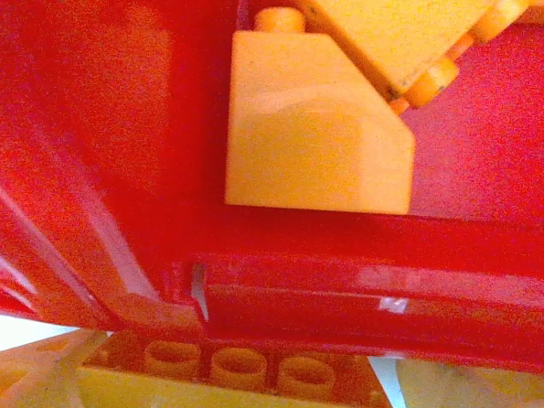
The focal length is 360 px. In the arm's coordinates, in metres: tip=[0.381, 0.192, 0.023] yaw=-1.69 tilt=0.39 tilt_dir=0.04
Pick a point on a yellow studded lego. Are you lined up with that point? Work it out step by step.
Yellow studded lego: pixel (233, 402)
Spot straight below the gripper: (254, 348)
Error right in the image ~ -0.002 m
Error up in the image ~ 0.001 m
Image right, in the arm's axes = (cos(yaw), sin(yaw)) = (cos(-1.69), sin(-1.69)) = (-0.119, -0.993)
Image up, in the arm's axes = (-sin(yaw), cos(yaw)) = (0.993, -0.119)
Move = error right * image right + error up * image up = -0.002 * (-0.119, -0.993) + 0.001 * (0.993, -0.119) = (0.001, 0.002) m
New position = tip + move = (0.381, 0.192) + (0.001, 0.002) = (0.382, 0.194) m
Distance to move = sqrt(0.001**2 + 0.002**2) = 0.002 m
Lined up (within 0.02 m)? 0.002 < 0.02, so yes
